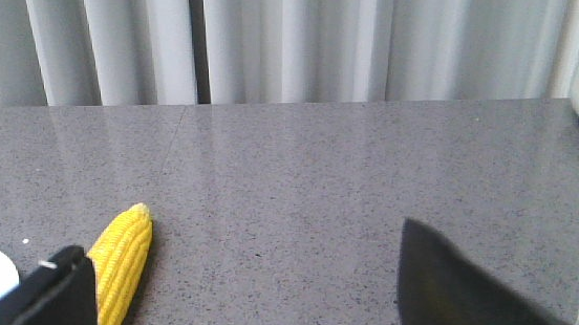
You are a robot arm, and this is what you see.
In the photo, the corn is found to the left of the gripper.
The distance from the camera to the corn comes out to 16.7 in.
